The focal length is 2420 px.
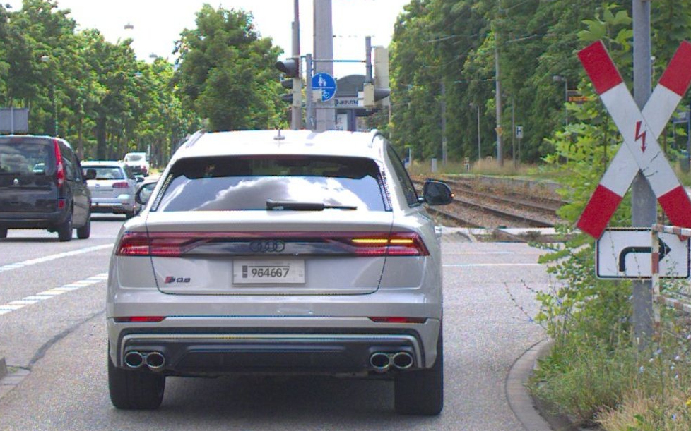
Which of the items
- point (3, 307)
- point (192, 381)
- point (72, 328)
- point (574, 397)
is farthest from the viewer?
point (3, 307)

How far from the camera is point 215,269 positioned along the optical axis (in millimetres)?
13449

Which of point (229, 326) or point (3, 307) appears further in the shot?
point (3, 307)

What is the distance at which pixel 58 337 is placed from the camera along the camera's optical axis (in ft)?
64.6

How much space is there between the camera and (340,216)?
1345cm

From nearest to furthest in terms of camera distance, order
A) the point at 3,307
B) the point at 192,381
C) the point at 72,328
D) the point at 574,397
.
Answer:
1. the point at 574,397
2. the point at 192,381
3. the point at 72,328
4. the point at 3,307

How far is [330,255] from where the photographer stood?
43.9 ft

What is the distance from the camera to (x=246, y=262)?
1344 cm

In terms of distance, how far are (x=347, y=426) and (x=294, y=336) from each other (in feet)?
2.85

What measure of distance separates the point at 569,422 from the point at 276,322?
1.92 m

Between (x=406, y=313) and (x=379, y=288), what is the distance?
0.68ft

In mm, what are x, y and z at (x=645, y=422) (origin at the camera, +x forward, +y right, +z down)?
(12107, 1496, 1026)

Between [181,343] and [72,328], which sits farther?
[72,328]

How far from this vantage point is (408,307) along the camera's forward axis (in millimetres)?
13391

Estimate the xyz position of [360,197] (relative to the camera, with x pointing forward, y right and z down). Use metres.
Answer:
(13.43, 0.08, -0.10)

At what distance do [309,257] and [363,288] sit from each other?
35cm

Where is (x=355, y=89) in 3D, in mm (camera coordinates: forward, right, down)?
(50113, 203, -2596)

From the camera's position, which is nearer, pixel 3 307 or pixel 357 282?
pixel 357 282

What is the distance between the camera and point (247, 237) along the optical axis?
13.4 meters

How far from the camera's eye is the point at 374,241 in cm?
1348

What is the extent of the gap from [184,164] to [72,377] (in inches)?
122

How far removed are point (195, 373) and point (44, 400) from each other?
1.96 metres

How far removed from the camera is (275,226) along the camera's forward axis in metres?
13.4
